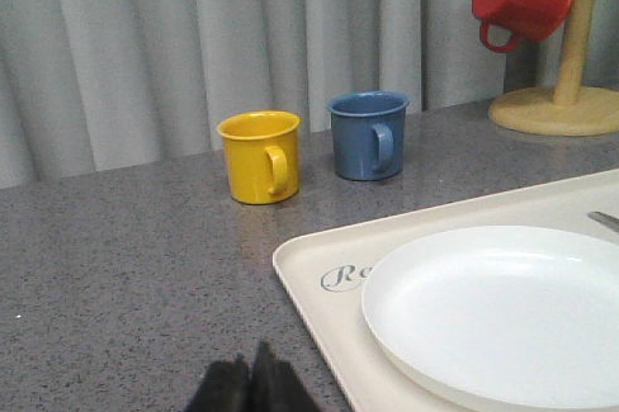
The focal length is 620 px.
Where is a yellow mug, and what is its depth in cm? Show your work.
Location: (259, 137)
Edge pixels: (225, 157), (297, 157)
Size in pixels = 297 − 225 = 72 px
True size ≈ 6.9 cm
Distance = focal length × true size / size in pixels = 620 × 6.9 / 72 = 59.4 cm
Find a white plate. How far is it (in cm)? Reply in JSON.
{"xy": [521, 323], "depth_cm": 38.3}
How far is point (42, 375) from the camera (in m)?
0.395
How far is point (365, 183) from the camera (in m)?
0.611
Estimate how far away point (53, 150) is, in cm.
71.5
